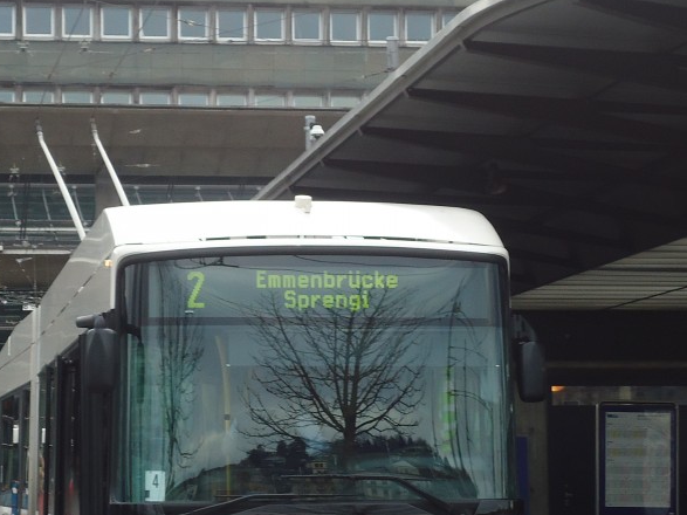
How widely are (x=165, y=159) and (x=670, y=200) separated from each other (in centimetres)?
3425

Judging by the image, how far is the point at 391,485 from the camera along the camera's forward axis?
11354mm

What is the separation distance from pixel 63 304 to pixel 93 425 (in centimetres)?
329

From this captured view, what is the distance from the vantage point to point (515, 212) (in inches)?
753

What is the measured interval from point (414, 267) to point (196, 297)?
1483mm

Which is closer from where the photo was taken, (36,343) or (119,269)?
(119,269)

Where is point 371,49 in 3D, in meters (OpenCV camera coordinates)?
(0.83, -6.14, 53.51)

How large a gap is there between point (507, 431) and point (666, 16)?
2.98m

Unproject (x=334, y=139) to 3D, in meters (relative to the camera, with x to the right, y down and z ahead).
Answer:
(-0.09, -1.09, 16.67)

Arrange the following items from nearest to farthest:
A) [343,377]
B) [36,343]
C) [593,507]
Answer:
[343,377] < [36,343] < [593,507]

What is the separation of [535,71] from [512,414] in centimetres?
345

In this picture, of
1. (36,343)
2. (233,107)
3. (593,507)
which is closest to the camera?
(36,343)

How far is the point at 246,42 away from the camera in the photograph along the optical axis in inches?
2072

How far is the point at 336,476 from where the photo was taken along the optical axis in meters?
11.3

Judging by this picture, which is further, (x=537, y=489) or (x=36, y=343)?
(x=537, y=489)

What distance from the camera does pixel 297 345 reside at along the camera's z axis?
1158 centimetres

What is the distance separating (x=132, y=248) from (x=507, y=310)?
98.6 inches

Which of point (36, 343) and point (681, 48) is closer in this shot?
point (681, 48)

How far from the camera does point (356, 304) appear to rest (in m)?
11.8

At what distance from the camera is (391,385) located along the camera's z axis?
1155cm

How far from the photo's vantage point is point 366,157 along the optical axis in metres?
17.4

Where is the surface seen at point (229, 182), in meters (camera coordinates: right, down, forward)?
(-3.34, -2.22, 52.97)

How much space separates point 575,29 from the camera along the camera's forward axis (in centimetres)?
1289
